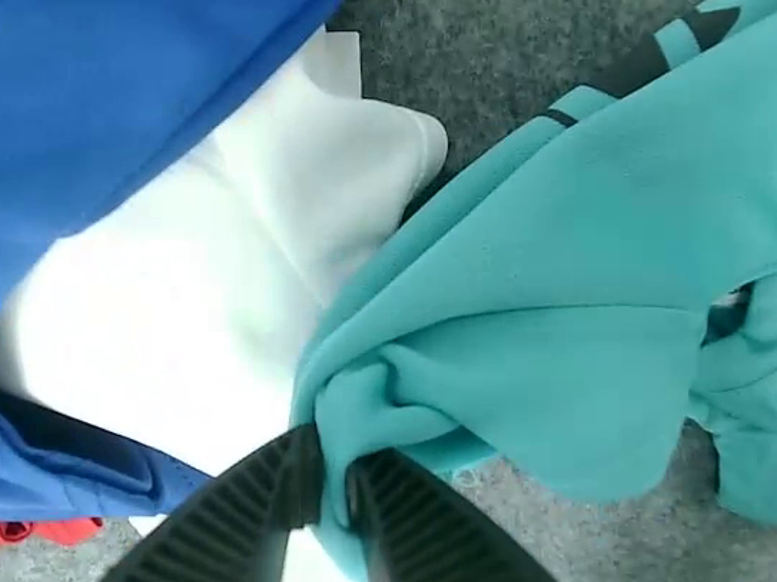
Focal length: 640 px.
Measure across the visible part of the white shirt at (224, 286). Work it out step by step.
Real size ≈ 10.7 cm
Edge pixels: (81, 419), (414, 111)
Size in the image = √((414 − 81)² + (419 − 111)²) = 454 px
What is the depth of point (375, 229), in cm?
15.2
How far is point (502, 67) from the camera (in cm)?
19.7
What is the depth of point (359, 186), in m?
0.15
